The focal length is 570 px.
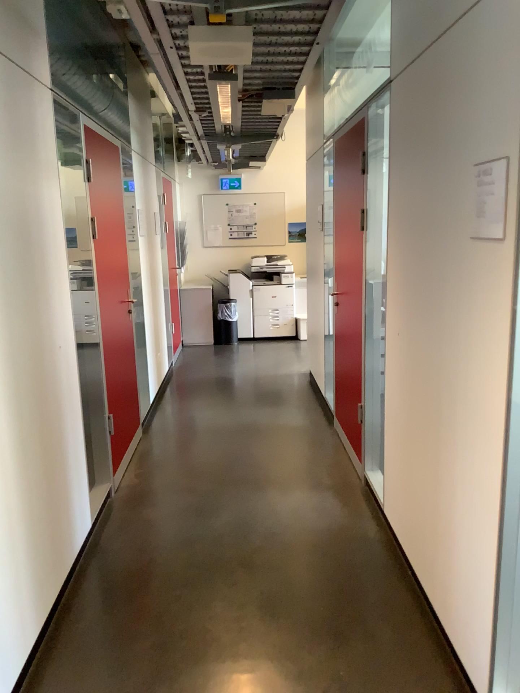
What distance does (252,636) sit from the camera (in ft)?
7.23

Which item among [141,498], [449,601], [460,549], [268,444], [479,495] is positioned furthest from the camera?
[268,444]

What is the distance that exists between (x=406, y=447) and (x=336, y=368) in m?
1.56

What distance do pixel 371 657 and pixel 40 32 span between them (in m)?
2.80

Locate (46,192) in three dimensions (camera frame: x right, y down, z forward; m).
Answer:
(-0.86, -0.59, 2.31)

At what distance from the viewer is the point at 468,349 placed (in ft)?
5.77

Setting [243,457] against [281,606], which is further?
[243,457]

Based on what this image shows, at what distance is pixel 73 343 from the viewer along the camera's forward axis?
8.82 feet

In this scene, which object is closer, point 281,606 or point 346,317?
point 281,606

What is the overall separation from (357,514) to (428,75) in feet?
7.07

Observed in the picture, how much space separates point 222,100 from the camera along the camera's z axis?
10.3ft

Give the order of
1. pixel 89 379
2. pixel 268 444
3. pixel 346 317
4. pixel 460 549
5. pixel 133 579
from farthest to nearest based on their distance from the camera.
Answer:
pixel 268 444 > pixel 346 317 > pixel 89 379 > pixel 133 579 > pixel 460 549

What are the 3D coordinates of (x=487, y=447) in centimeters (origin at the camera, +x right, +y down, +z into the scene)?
(66, 31, 165)

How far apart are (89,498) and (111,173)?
6.48ft

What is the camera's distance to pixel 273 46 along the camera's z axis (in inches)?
103

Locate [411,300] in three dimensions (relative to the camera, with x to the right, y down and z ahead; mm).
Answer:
(625, -157, 2346)

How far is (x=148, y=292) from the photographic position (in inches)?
193

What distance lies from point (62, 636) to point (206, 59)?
2.45m

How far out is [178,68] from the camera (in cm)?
303

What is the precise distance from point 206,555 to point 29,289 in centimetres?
150

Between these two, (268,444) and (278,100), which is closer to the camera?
(278,100)

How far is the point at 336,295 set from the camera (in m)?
3.86

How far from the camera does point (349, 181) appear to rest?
345 centimetres
